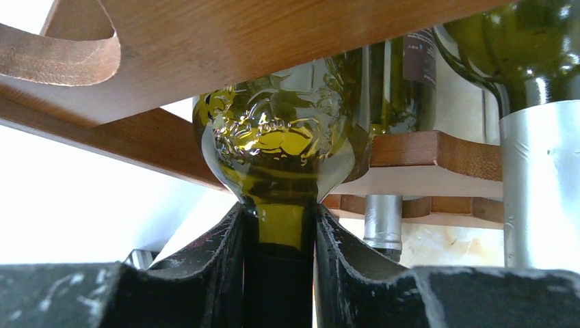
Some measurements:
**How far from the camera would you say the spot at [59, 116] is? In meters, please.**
0.106 m

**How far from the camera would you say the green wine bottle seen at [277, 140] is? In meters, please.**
0.095 m

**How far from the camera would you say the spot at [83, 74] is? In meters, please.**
0.080 m

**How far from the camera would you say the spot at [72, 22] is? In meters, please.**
0.119 m

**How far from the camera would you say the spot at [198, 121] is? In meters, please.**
0.105 m

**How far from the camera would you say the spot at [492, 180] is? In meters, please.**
0.108 m

